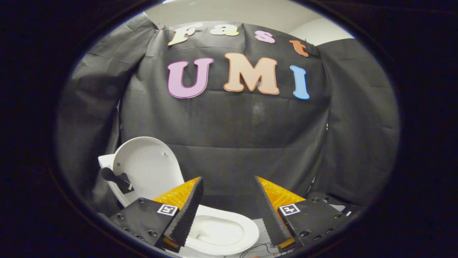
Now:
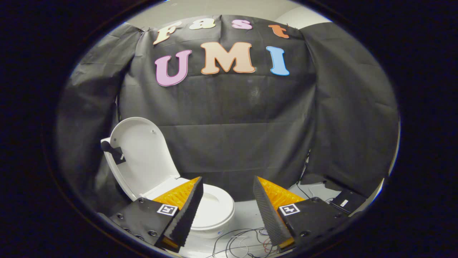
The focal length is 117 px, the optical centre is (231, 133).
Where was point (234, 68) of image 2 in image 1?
[259, 88]
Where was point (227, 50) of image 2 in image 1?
[253, 65]
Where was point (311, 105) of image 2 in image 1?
[324, 130]
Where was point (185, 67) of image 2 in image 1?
[205, 79]
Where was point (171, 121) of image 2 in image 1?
[183, 140]
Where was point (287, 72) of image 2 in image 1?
[308, 96]
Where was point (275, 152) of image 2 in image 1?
[287, 176]
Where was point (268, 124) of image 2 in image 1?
[284, 149]
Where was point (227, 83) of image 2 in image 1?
[249, 104]
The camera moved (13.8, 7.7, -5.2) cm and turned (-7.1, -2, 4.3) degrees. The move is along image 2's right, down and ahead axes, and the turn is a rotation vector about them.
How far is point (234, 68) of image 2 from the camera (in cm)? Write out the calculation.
Match in image 1: (259, 88)
Lens distortion: too large to triangulate
Estimated depth ≈ 63.6 cm
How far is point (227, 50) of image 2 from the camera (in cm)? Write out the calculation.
Match in image 1: (253, 65)
Lens distortion: too large to triangulate
Estimated depth ≈ 59.0 cm
